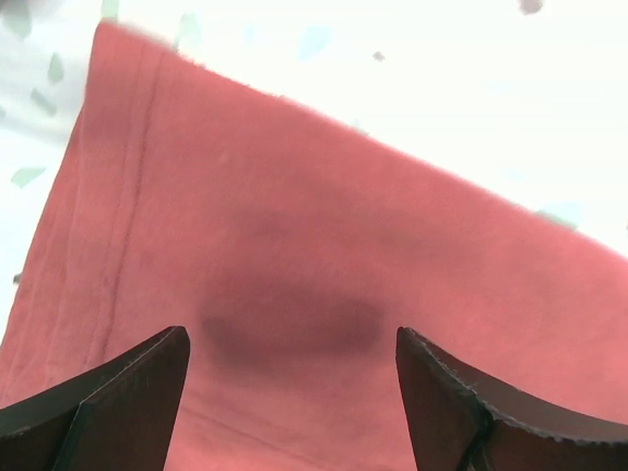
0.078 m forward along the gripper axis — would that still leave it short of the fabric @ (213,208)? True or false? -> False.
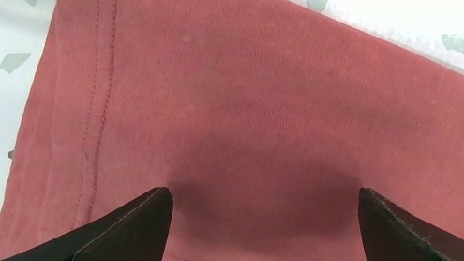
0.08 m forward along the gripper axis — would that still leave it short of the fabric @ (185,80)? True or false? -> False.
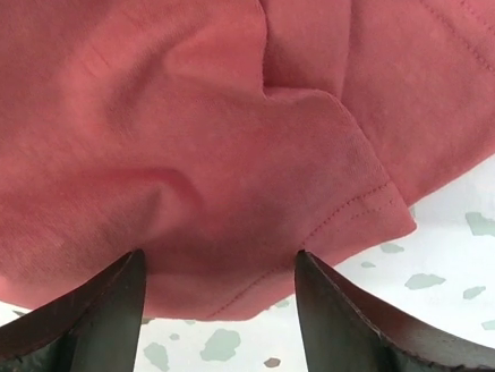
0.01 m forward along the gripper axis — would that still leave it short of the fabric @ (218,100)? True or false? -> True.
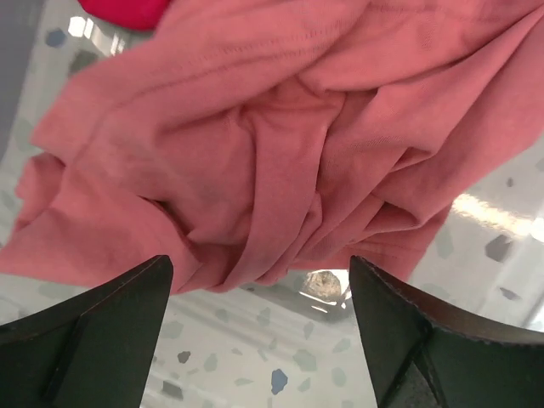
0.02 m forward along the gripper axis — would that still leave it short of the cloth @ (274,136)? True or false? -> True.
